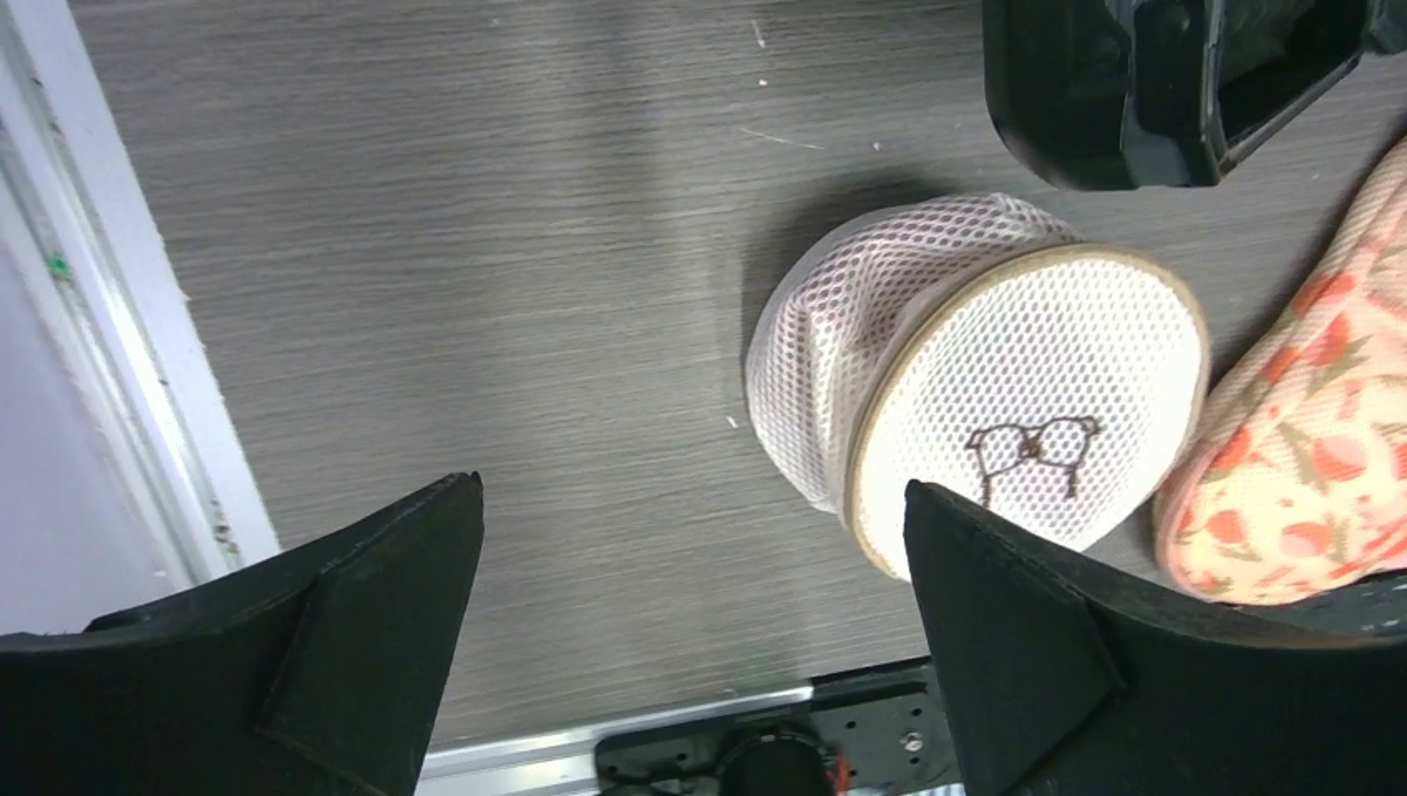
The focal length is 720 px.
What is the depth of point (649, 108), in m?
0.287
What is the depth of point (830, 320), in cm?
27.1
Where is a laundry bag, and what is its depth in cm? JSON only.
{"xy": [979, 347], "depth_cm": 26.0}
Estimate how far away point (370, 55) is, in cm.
26.6
